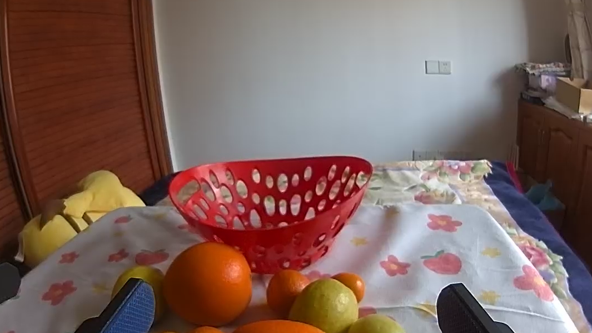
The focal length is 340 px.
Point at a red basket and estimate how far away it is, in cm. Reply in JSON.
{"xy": [272, 204], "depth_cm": 51.2}
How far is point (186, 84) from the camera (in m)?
2.30
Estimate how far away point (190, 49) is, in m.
2.20
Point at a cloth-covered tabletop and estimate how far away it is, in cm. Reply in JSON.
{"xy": [461, 260], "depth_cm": 37.0}
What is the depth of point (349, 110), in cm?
216.7
